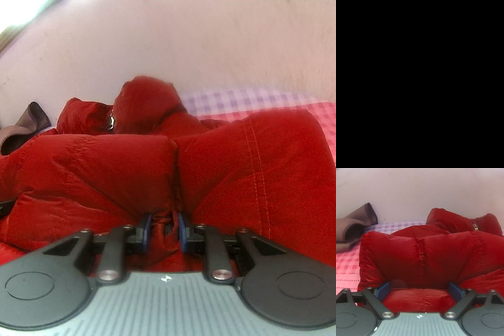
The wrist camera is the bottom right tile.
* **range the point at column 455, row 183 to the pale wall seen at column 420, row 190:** 14.9 cm
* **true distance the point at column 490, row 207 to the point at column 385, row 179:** 47.5 cm
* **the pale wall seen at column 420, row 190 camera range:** 39.3 cm
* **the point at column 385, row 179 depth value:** 35.1 cm
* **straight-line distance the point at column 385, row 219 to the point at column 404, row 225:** 10.5 cm
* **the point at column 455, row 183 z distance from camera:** 36.5 cm
